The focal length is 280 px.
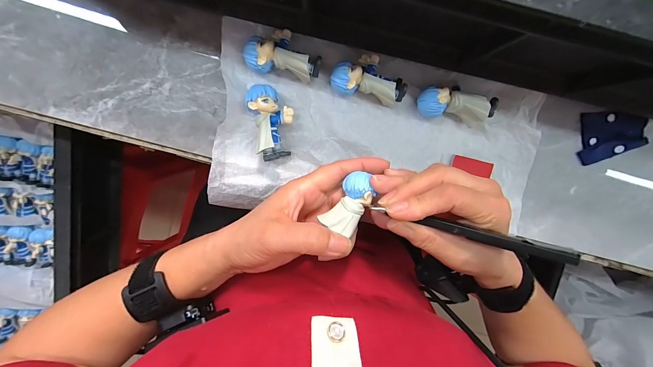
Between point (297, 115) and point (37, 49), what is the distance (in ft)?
0.694

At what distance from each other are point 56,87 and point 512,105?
0.392 metres

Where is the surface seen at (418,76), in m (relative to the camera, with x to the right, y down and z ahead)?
(0.083, -0.097, 0.253)

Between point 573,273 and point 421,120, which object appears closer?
point 421,120

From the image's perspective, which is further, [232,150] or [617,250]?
[617,250]

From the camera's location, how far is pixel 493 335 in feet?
1.006

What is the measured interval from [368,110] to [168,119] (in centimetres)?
17.3

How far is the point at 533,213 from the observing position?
0.278 metres

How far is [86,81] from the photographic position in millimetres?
227

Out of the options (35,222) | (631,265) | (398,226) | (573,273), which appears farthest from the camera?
(573,273)

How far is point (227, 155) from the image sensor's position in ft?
0.795

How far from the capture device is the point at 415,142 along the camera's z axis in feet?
0.843

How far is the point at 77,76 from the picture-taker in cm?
22.7

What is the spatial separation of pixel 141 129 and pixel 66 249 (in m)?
0.258

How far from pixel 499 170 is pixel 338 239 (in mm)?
184

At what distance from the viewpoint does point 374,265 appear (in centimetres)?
28.0

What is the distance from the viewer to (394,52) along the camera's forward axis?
243 millimetres

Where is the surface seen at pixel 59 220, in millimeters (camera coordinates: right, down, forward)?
(-338, 47, 353)

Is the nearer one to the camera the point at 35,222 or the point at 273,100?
the point at 273,100

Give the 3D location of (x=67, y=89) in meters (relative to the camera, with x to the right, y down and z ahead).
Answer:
(-0.211, -0.077, 0.227)

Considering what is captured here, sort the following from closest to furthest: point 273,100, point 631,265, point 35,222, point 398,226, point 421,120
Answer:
point 398,226, point 273,100, point 421,120, point 631,265, point 35,222

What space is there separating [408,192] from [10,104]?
0.322m

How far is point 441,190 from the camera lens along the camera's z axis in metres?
0.184
